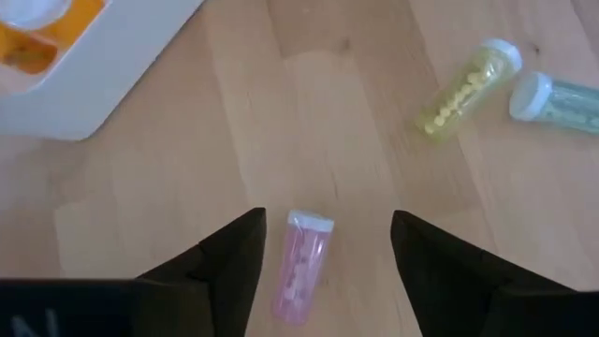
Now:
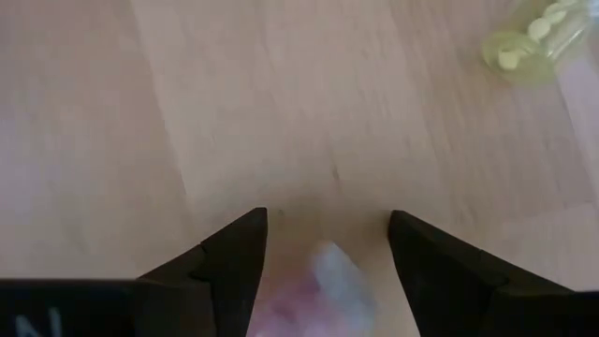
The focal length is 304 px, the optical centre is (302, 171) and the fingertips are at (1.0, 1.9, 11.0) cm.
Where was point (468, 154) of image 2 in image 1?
[411, 179]
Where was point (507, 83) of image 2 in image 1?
[431, 141]
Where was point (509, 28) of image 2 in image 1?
[429, 112]
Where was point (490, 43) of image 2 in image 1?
[419, 119]
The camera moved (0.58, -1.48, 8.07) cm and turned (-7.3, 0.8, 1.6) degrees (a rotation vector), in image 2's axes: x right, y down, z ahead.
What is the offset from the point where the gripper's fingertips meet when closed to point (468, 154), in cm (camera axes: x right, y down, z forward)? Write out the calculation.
In image 1: (411, 179)
Lens distortion: small
Corrected for the turn = (411, 179) rotated by (7.3, -0.8, -1.6) degrees = (406, 137)
Shift in x = 406 - 468 = -62 px
Pixels from centre = 406 - 302 = 104 px
Depth = (focal length × move right - pixels from centre × move ahead) / shift = (304 × 0.58 - 104 × 8.07) / (-62) = (176.32 - 839.28) / (-62) = -662.96 / (-62) = 10.7 cm
Right of the camera = (x - centre x) × depth / focal length = (468 - 302) × 10.7 / 304 = 5.8 cm
Down from the camera = (y - centre y) × depth / focal length = (154 - 171) × 10.7 / 304 = -0.6 cm
Offset = (right, down, depth) - fingertips = (5.8, -0.6, 10.7) - (1.0, 1.9, 11.0) = (4.8, -2.5, -0.3) cm
If I closed now, would that point be between the fingertips? no
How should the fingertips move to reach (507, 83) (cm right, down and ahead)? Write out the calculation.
In image 1: (431, 141)
Lens distortion: small
Corrected for the turn = (431, 141) rotated by (7.3, -0.8, -1.6) degrees = (427, 98)
Shift in x = 427 - 507 = -80 px
Pixels from centre = 427 - 302 = 125 px
Depth = (focal length × move right - pixels from centre × move ahead) / shift = (304 × 0.58 - 125 × 8.07) / (-80) = (176.32 - 1008.75) / (-80) = -832.43 / (-80) = 10.4 cm
Right of the camera = (x - centre x) × depth / focal length = (507 - 302) × 10.4 / 304 = 7.0 cm
Down from the camera = (y - centre y) × depth / focal length = (83 - 171) × 10.4 / 304 = -3.0 cm
Offset = (right, down, depth) - fingertips = (7.0, -3.0, 10.4) - (1.0, 1.9, 11.0) = (6.0, -4.9, -0.6) cm
If I closed now, would that point be between the fingertips? no
